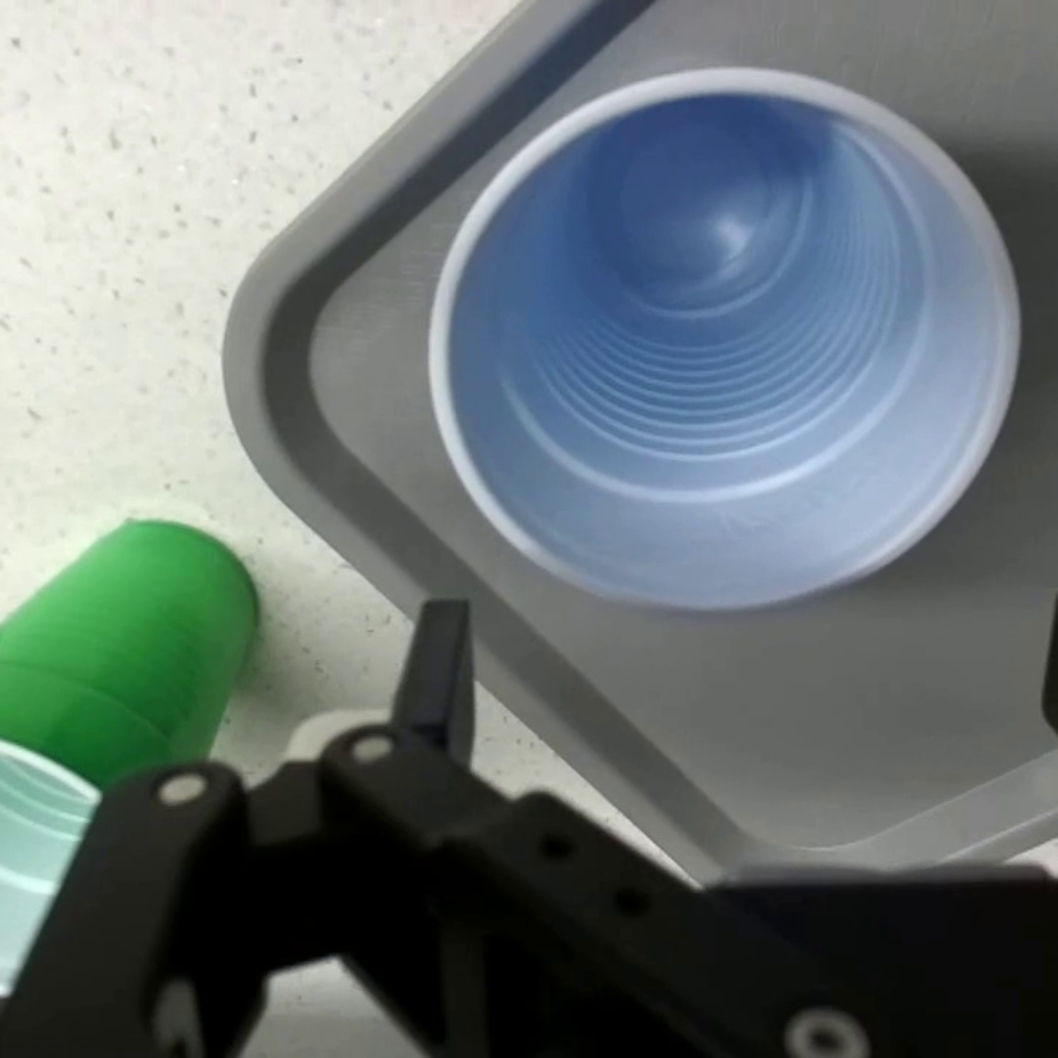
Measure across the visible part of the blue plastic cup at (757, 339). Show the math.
Physical size ≈ 9.1 cm
Edges: (429, 339), (1017, 339)
Apparent size = 1017 - 429 = 588 px
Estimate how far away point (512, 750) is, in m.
0.38
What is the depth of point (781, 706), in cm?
35.8
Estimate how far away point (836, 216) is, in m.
0.24
